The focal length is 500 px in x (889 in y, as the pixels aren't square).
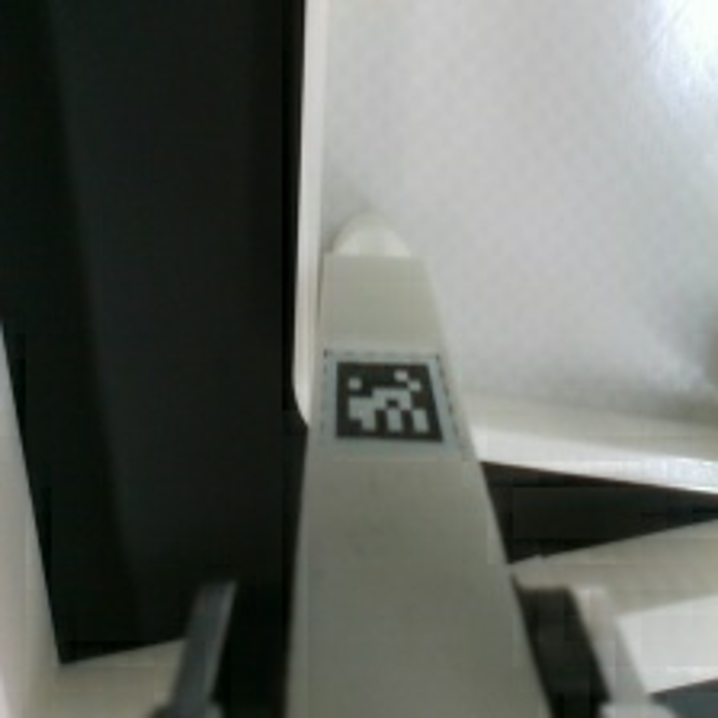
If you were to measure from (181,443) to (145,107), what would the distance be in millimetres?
72

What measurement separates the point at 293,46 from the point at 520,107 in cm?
8.3

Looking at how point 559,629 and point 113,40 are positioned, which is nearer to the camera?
point 559,629

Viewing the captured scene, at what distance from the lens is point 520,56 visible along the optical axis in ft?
0.598

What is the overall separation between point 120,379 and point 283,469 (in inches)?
2.55

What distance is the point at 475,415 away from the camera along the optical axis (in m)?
0.186

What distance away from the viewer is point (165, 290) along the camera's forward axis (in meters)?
0.190

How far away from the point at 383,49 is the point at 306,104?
0.115 feet

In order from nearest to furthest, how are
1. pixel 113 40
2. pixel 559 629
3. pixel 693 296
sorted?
pixel 559 629
pixel 113 40
pixel 693 296

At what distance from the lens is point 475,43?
18.1 centimetres

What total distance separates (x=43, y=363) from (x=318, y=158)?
0.381 feet

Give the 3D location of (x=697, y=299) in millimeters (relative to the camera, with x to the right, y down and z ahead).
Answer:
(130, -12, 198)

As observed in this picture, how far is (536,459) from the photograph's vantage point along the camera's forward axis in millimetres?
176

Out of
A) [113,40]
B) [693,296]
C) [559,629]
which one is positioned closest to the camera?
[559,629]

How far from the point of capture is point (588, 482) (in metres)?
0.209

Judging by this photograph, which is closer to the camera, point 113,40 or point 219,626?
point 219,626

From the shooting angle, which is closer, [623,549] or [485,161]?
[485,161]

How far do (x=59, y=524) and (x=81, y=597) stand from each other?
1.9 centimetres

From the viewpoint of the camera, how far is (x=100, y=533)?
0.203 metres

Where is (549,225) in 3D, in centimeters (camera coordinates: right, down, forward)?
(7.0, -2.7, 19.2)

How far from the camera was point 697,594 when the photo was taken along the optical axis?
7.43 inches

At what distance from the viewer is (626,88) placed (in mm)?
186

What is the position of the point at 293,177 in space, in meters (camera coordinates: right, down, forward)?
(-0.026, -0.036, 0.186)
